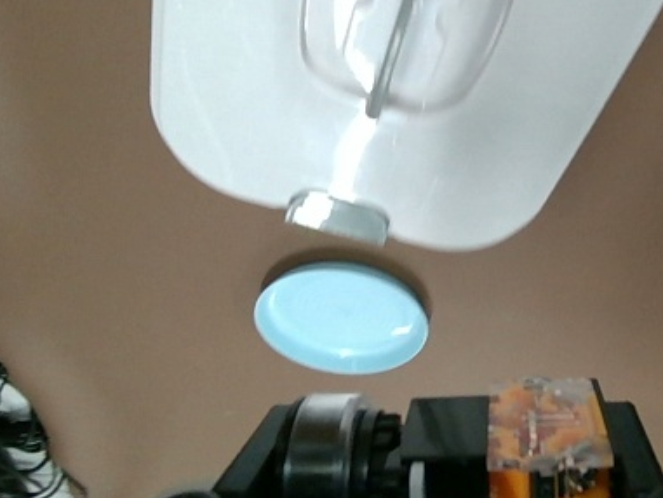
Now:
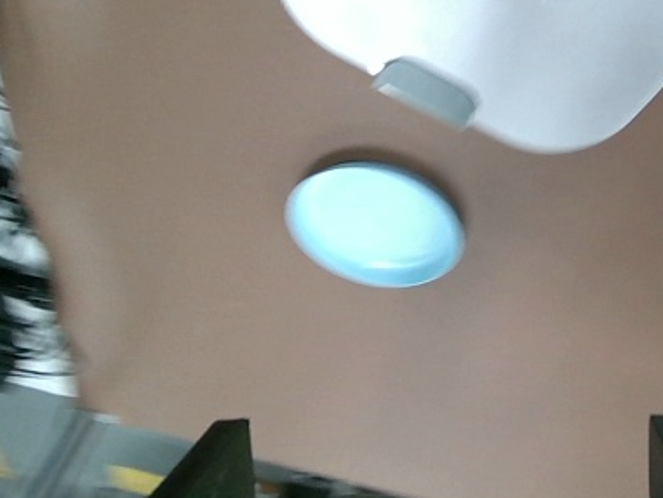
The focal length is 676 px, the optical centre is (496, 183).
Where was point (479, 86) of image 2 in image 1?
[384, 202]
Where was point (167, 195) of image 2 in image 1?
[135, 326]
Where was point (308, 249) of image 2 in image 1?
[283, 352]
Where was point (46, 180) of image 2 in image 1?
[12, 332]
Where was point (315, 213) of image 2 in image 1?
[282, 317]
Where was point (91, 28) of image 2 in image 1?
[22, 188]
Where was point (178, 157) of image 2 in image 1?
[136, 289]
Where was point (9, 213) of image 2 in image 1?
out of view
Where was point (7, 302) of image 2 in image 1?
[7, 452]
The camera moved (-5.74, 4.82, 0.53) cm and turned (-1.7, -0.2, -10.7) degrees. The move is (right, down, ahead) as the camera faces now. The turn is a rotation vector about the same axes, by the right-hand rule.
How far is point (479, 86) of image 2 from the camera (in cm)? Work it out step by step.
In image 1: (384, 202)
Lens distortion: small
With the camera's turn undone = (384, 202) rotated by (1.7, 0.2, 10.7) degrees = (387, 161)
Parallax in x = 387 - 479 = -92 px
Pixels from centre = 387 - 496 = -109 px
Depth = (focal length × move right - pixels from centre × move ahead) / parallax = (676 × (-5.74) - (-109) × 0.53) / (-92) = (-3880.24 - (-57.77)) / (-92) = -3822.47 / (-92) = 41.5 cm
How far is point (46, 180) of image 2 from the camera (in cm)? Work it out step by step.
In image 1: (12, 332)
Lens distortion: small
With the camera's turn undone = (12, 332) rotated by (1.7, 0.2, 10.7) degrees = (0, 220)
Parallax in x = 0 - 46 = -46 px
Pixels from centre = 0 - 496 = -496 px
Depth = (focal length × move right - pixels from centre × move ahead) / parallax = (676 × (-5.74) - (-496) × 0.53) / (-46) = (-3880.24 - (-262.88)) / (-46) = -3617.36 / (-46) = 78.6 cm
